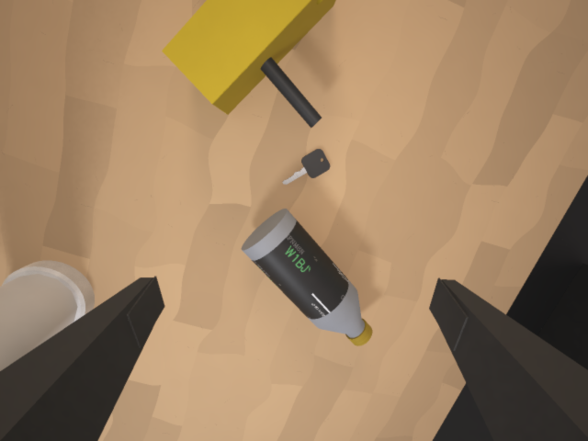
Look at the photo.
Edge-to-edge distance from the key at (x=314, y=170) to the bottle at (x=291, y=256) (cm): 2.9 centimetres
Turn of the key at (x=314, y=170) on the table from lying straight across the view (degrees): 30 degrees
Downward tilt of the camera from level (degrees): 74 degrees
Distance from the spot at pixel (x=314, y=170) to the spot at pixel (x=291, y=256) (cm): 10.3 centimetres
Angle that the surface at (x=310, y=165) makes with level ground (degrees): 0 degrees
